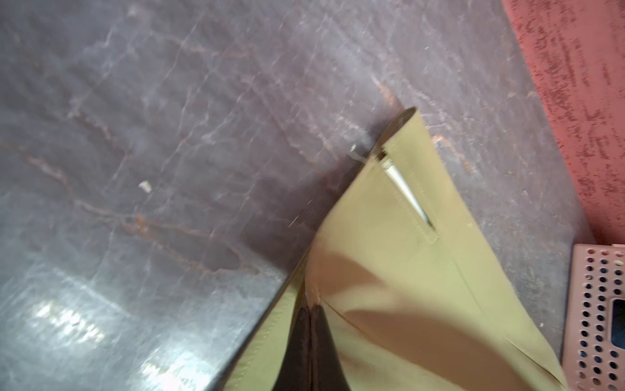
**Question:** Need depth of the spot at <551, 227> from the camera.
Options: 9 inches | 15 inches | 25 inches
**Answer:** 15 inches

**Question:** I'd like to know which is nearer the camera: the spot at <494, 234> or the spot at <95, 277>.
Options: the spot at <95, 277> | the spot at <494, 234>
**Answer:** the spot at <95, 277>

**Question:** How far back from the lens is the spot at <75, 28>?
Options: 4 inches | 9 inches
**Answer:** 4 inches

**Question:** In this picture, how far from the camera is the spot at <55, 106>?
Options: 4 inches | 7 inches
**Answer:** 4 inches

**Question:** the spot at <480, 19> further than 20 inches from cam
Options: No | Yes
**Answer:** No

**Question:** How far does the spot at <190, 338> lie from the point of view of this shot?
Options: 19 inches | 5 inches | 2 inches | 10 inches
**Answer:** 5 inches

**Question:** Taking depth into account, what's the distance between the spot at <75, 28> and the spot at <190, 338>?
Options: 15 inches | 10 inches | 24 inches | 6 inches
**Answer:** 6 inches

